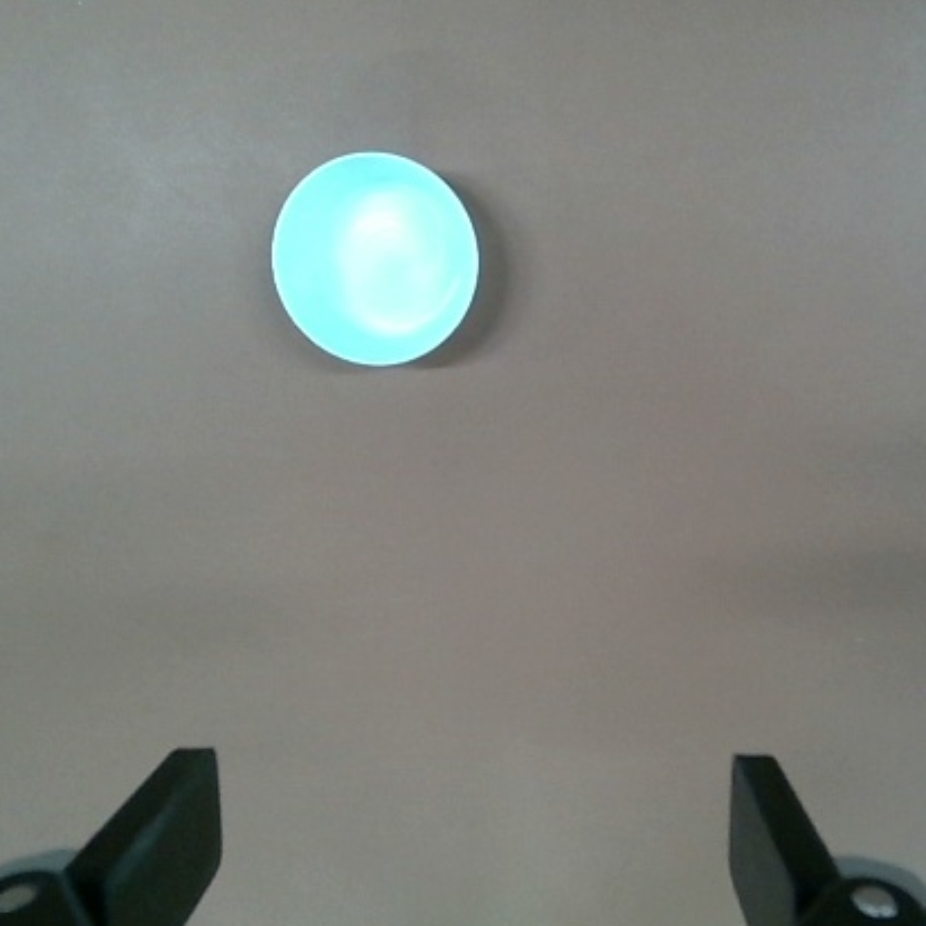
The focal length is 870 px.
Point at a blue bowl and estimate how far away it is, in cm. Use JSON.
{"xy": [374, 257], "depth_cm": 53.0}
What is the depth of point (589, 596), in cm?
57.6
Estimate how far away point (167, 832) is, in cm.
12.8
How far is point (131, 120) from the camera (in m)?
0.527
